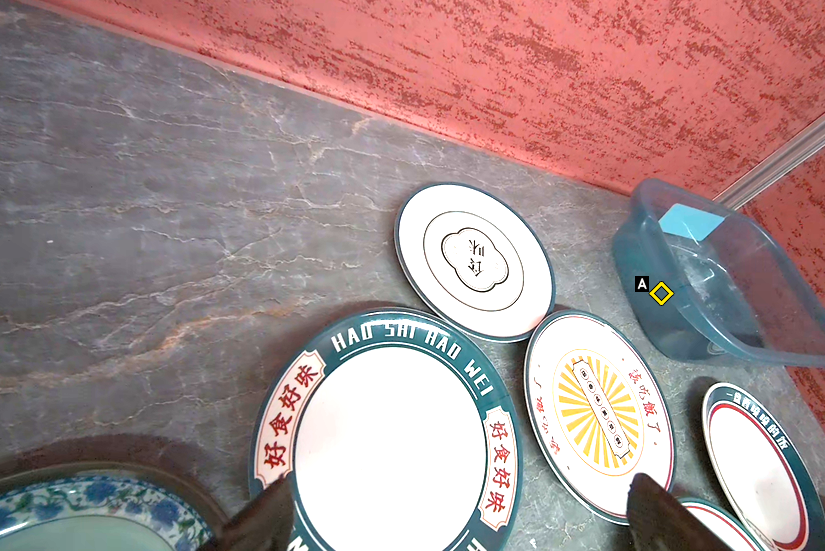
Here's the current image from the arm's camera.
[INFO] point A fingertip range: 39.1 cm.
